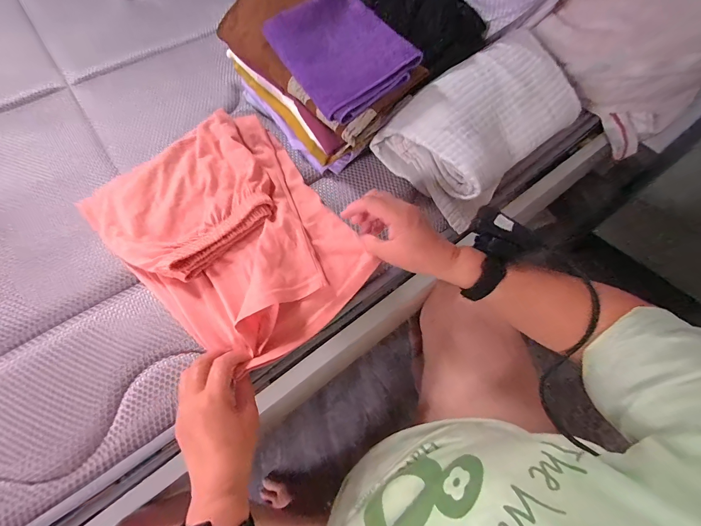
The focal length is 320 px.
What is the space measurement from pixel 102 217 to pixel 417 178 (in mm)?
433

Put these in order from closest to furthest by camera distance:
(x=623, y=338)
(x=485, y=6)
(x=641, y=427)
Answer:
1. (x=641, y=427)
2. (x=623, y=338)
3. (x=485, y=6)

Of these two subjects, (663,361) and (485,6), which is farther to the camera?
(485,6)

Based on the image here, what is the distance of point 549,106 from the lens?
43.6 centimetres

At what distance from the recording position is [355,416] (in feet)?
2.670

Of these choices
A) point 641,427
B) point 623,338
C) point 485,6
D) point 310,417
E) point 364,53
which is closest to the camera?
point 641,427

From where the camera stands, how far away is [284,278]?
39.5 cm

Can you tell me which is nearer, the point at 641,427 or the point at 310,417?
the point at 641,427

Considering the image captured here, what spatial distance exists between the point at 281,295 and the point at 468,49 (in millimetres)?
449

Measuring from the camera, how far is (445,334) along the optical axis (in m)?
0.481

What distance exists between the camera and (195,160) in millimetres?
464

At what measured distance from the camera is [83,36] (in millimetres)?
663

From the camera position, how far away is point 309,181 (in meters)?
0.485

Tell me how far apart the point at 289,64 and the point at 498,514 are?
0.502 m

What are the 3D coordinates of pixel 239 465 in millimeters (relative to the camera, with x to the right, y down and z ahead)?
(-100, 184, 290)

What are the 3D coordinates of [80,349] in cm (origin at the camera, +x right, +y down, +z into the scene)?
(-32.9, 10.6, 38.9)

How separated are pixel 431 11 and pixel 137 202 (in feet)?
1.602

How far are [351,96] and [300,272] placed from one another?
0.223m

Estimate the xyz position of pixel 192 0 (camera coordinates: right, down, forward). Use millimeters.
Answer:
(-371, -617, 751)

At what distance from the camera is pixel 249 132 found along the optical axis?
49.0 centimetres

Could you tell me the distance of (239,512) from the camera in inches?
11.06

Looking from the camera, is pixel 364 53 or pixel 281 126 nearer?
pixel 364 53

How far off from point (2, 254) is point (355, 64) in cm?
51.8
